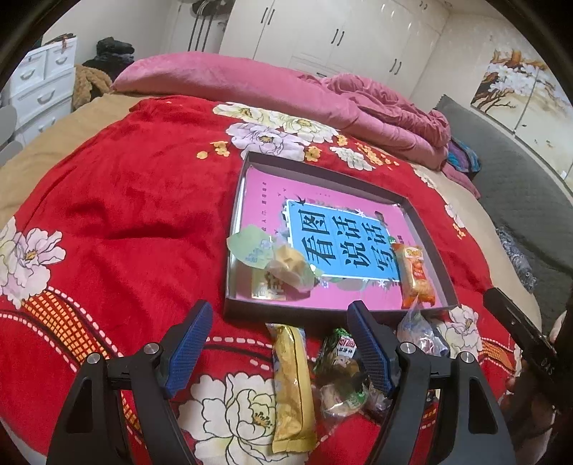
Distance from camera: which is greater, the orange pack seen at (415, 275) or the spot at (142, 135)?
the spot at (142, 135)
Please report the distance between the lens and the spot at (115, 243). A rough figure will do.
18 centimeters
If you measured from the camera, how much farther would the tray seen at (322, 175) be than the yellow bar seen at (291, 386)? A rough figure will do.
21 centimeters
